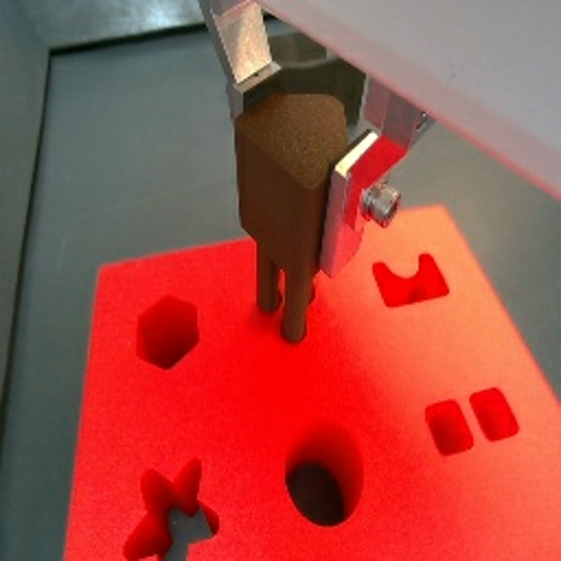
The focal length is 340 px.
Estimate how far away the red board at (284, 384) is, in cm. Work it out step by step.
Physical size: about 23.3 cm
Endpoints: (86, 384), (546, 384)
Size in the image = 546 - 86 = 460 px
Depth = focal length * physical size / size in the image = 340 * 23.3 / 460 = 17.2 cm
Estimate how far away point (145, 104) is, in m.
0.39
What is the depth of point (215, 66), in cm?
43.6
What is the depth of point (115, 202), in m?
0.31
